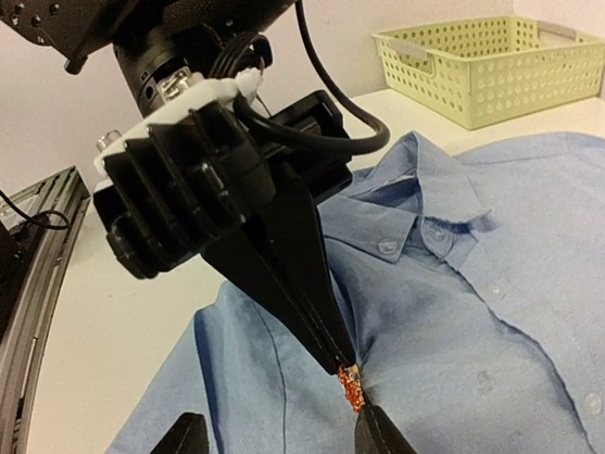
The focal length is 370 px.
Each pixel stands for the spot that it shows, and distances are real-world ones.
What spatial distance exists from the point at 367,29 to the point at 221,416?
1.626 ft

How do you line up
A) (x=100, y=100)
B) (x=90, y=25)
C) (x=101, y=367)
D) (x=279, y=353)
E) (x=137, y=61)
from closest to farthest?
1. (x=90, y=25)
2. (x=137, y=61)
3. (x=279, y=353)
4. (x=101, y=367)
5. (x=100, y=100)

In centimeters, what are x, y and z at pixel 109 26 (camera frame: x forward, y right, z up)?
(14.4, -9.0, 9.7)

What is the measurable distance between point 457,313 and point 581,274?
3.65 inches

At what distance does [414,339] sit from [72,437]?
212mm

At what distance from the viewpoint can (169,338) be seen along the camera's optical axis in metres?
0.229

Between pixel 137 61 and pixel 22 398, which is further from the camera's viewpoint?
pixel 22 398

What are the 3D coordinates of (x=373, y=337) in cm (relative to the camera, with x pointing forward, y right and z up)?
(19.1, 3.8, -5.8)

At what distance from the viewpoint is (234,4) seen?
0.145m

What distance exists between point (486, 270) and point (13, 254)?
0.420 meters

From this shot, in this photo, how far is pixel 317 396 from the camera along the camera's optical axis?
17.0cm

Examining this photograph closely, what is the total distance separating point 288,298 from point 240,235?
3.1 centimetres

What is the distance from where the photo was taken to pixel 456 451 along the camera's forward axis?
5.37 inches

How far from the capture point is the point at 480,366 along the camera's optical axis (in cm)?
16.6

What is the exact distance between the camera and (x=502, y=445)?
5.24 inches

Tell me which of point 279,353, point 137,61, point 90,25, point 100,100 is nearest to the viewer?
point 90,25

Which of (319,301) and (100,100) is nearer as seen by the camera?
(319,301)

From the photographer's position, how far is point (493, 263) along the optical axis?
8.57 inches

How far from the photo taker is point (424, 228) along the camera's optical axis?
0.831 feet

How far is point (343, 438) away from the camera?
15.1cm

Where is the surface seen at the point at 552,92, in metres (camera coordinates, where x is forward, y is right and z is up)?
(0.373, 0.310, 0.167)

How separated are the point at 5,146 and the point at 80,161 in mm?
121

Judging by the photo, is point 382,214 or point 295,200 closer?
point 295,200
